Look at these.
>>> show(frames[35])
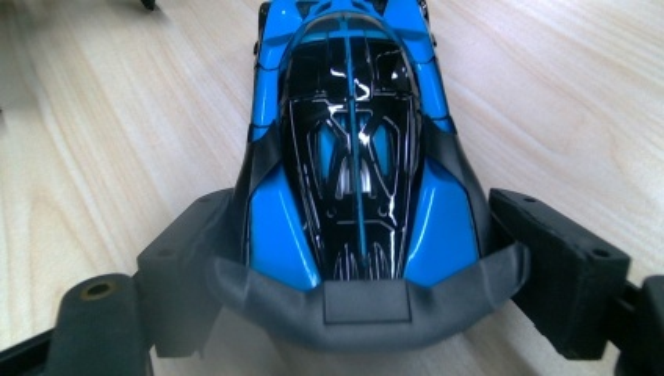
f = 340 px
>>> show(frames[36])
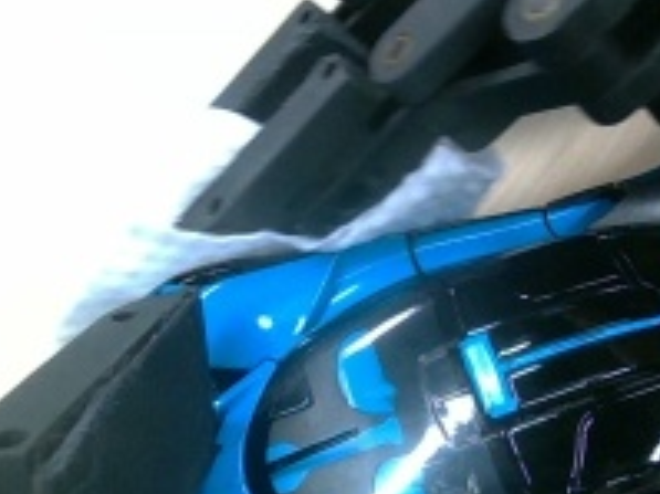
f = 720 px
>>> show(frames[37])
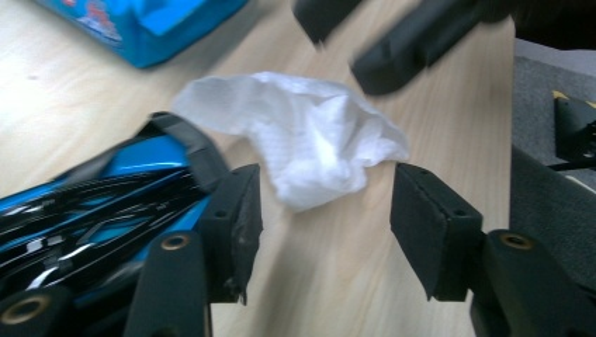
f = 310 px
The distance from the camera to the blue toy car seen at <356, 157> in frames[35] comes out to eight centimetres.
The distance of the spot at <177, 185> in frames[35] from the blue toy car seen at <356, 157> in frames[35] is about eight centimetres.
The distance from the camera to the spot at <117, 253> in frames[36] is twelve centimetres.
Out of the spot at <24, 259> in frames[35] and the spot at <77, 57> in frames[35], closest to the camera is the spot at <24, 259> in frames[35].
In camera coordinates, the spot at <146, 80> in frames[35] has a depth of fifteen centimetres.
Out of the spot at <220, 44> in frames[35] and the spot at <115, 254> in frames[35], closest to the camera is the spot at <115, 254> in frames[35].
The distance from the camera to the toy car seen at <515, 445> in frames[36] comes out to nine centimetres.
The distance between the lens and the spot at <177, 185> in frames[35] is twelve centimetres.
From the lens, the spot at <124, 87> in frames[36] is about seventeen centimetres away.
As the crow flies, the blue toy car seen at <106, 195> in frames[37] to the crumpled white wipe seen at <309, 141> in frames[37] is eight centimetres.
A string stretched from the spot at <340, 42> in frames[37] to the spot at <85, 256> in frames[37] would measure twenty centimetres.
